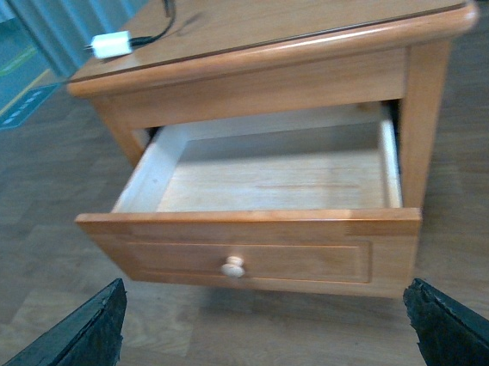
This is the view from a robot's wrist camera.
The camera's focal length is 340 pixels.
> In which direction and by how much should the end effector translate sideways to align with the round pale drawer knob at pixel <232, 268>, in m?
left by 0.008
> How much more forward travel do the fingers need to be level with the round pale drawer knob at pixel <232, 268>, in m? Number only.
0.216
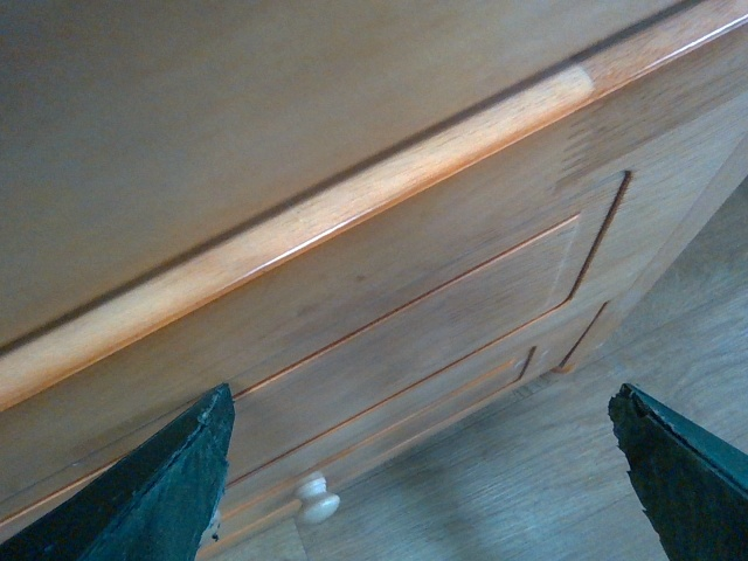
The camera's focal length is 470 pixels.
> In which direction and by how much should the end effector translate sideways to align with the round pale drawer knob at pixel <320, 503>, in m?
left by 0.038
> How much more forward travel do the fingers need to be level with the round pale drawer knob at pixel <320, 503>, in m? Number only.
0.086
